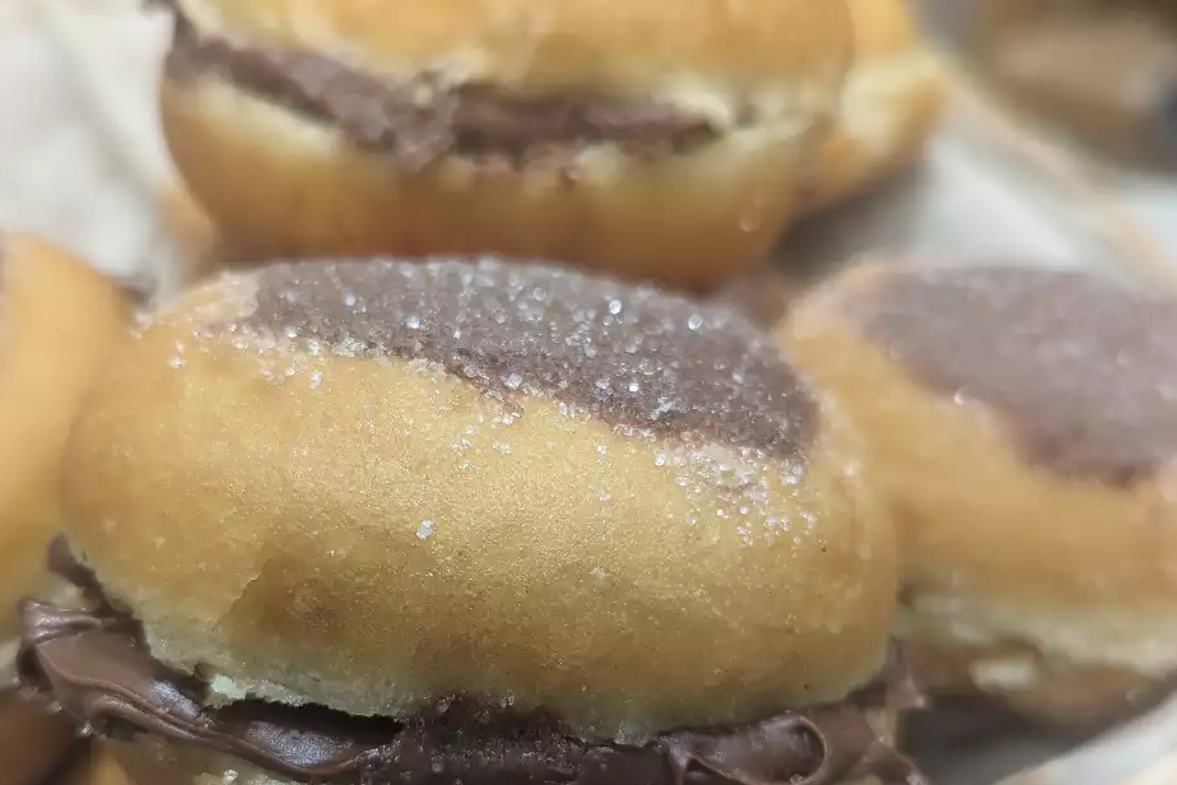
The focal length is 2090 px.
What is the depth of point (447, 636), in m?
0.203
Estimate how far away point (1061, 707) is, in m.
0.247
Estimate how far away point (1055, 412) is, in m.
0.250
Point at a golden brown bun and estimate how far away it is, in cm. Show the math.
Pixel: (466, 519)
Edges: (69, 453), (889, 599)
Span in pixels = √((889 − 69)² + (599 − 453)²) = 833 px
Actual span ≈ 8.3 cm
Depth = focal length × actual span ÷ span in pixels = 2090 × 8.3 ÷ 833 = 20.8 cm
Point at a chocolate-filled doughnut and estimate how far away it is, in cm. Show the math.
Pixel: (477, 591)
Edges: (66, 493), (905, 695)
Span in pixels = √((905 − 66)² + (695 − 493)²) = 863 px
Actual span ≈ 8.6 cm
Depth = focal length × actual span ÷ span in pixels = 2090 × 8.6 ÷ 863 = 20.8 cm
